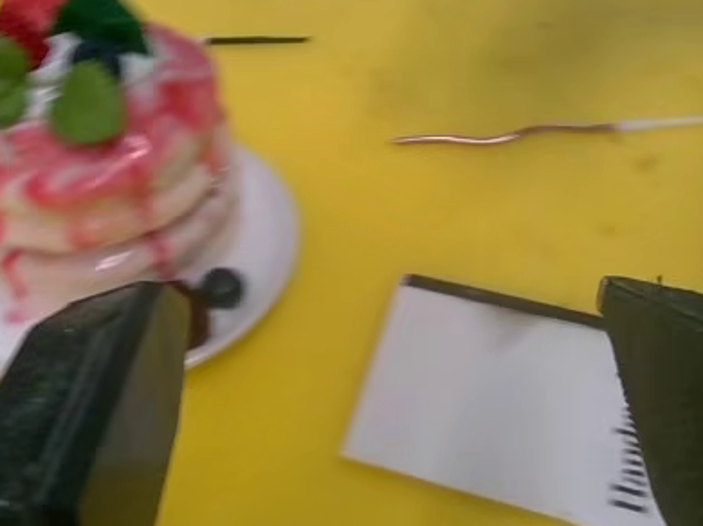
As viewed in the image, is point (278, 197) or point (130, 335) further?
point (278, 197)

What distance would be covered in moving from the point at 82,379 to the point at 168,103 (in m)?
0.147

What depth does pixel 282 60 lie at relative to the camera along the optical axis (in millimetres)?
346

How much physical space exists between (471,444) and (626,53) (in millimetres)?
245

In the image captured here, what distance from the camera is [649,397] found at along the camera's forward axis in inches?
3.54

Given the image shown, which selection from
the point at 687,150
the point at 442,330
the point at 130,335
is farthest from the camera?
the point at 687,150

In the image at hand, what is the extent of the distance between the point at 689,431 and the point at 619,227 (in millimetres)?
203

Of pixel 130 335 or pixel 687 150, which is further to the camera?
pixel 687 150

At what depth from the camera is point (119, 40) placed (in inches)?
7.77

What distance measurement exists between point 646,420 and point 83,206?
151 mm

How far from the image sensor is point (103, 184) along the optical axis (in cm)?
18.8

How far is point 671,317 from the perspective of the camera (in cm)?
8.4

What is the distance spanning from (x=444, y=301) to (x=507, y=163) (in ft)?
0.278

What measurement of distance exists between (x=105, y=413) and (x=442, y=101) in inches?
11.10

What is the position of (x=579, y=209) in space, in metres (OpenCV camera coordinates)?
(0.087, -0.021, 0.276)

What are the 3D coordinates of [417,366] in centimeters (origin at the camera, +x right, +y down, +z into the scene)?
(2.0, 3.1, 21.9)

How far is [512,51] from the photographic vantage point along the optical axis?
1.169 ft

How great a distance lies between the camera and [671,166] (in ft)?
0.970

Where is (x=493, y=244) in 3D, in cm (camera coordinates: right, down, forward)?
(5.1, -0.7, 26.1)

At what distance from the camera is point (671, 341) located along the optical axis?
0.274 ft

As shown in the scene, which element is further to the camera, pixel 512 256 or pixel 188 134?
pixel 512 256

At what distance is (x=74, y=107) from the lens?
0.600ft

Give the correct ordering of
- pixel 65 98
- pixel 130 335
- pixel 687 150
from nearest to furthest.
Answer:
pixel 130 335 < pixel 65 98 < pixel 687 150
